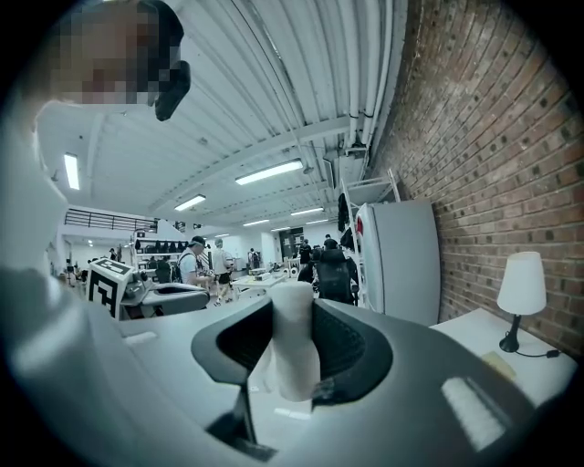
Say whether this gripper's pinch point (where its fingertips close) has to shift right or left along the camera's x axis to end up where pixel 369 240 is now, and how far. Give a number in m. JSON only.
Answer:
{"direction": "right", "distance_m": 0.583}

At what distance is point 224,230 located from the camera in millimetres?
4287

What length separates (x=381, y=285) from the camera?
85.9cm

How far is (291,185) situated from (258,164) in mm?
1250

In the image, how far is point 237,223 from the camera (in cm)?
429.0

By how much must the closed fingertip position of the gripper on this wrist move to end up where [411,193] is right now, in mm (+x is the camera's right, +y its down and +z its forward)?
(1207, -455, 1022)

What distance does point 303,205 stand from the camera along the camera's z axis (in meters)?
4.109

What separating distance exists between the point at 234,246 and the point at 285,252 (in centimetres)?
169.7

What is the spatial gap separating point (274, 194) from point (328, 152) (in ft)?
6.806

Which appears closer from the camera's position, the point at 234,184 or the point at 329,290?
the point at 329,290

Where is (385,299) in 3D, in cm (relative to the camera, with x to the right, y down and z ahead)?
(67.0, 48.2, 83.8)

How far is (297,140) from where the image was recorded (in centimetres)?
170.5

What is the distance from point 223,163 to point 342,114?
206.9 cm

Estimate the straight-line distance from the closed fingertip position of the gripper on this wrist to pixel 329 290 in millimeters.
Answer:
1903

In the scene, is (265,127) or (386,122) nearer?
(386,122)

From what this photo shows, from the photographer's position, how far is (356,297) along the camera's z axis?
1440 millimetres

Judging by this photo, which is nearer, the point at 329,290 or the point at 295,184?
the point at 329,290

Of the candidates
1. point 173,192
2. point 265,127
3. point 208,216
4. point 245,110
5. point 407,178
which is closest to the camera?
point 407,178

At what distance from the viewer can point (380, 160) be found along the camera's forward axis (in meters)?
1.657

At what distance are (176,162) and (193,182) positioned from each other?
0.578 m

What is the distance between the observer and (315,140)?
1962 millimetres

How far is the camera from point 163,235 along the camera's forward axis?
3.451m

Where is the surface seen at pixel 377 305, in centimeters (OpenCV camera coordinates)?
(61.7, 52.7, 85.6)

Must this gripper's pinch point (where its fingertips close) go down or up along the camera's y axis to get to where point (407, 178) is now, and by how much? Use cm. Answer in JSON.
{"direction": "up", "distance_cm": 61.9}

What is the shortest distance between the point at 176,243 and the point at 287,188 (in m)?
4.134

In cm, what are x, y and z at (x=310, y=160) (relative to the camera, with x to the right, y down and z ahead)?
(34.2, -142.4, 249.2)

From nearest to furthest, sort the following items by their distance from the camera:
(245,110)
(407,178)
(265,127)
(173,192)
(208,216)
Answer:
(407,178) < (245,110) < (265,127) < (173,192) < (208,216)
